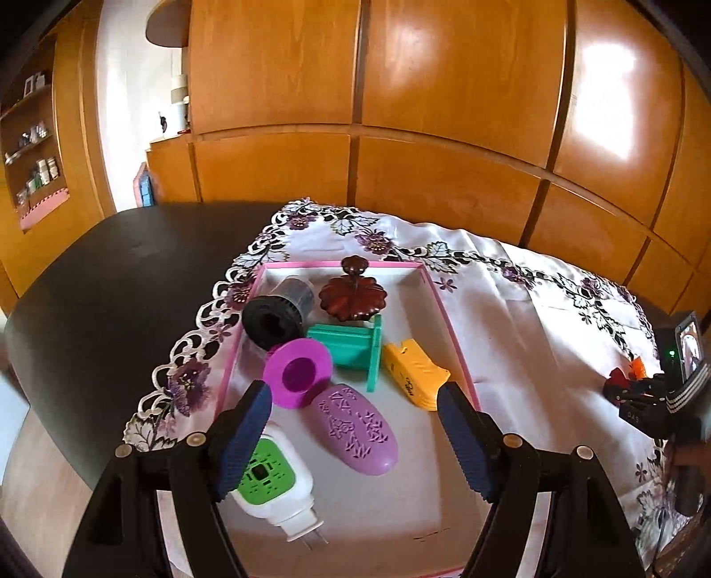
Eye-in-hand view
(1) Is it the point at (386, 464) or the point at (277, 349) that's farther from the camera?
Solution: the point at (277, 349)
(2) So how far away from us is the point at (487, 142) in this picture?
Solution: roughly 38.5 cm
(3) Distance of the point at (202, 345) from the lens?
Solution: roughly 24.8 cm
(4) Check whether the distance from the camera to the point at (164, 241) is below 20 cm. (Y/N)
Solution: N
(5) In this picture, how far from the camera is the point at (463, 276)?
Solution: roughly 35.4 cm
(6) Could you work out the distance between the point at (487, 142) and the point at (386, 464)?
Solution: roughly 51.7 cm
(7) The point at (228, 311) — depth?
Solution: roughly 28.5 cm
